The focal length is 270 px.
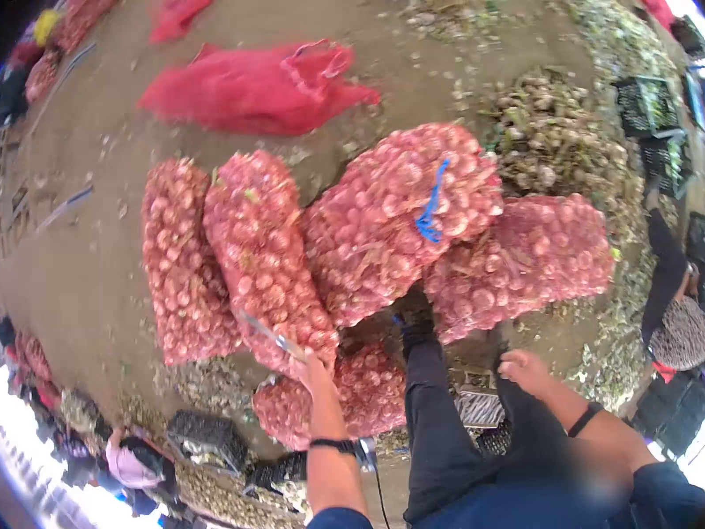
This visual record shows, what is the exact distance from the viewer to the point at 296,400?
38.10 inches

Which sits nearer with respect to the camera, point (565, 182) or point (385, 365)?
point (565, 182)

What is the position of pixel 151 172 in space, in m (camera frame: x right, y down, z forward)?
(-0.660, -0.291, 0.669)

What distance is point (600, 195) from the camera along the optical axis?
0.63m

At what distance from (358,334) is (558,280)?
2.503 ft

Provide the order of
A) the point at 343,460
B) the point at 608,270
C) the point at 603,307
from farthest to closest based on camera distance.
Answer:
the point at 603,307 > the point at 608,270 > the point at 343,460

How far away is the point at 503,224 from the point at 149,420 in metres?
2.28

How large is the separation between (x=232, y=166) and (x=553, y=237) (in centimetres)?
93.3

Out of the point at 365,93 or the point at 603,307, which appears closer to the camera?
the point at 365,93

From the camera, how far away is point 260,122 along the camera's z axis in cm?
76.6

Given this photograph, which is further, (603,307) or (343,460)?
(603,307)

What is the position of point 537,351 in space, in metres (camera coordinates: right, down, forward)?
(0.914, 0.442, 1.077)

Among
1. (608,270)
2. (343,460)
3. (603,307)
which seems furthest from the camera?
(603,307)

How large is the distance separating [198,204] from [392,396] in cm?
92.7

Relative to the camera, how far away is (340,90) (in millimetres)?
753

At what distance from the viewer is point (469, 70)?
71.9 centimetres

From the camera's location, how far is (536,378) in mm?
395

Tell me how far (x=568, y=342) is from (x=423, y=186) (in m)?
1.26

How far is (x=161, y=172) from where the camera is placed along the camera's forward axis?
0.68 metres

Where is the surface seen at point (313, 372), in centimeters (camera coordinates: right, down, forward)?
(-8.5, 22.9, 54.5)

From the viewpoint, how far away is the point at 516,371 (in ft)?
1.46

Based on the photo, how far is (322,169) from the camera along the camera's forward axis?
88.7 centimetres

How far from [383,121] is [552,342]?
4.280 ft
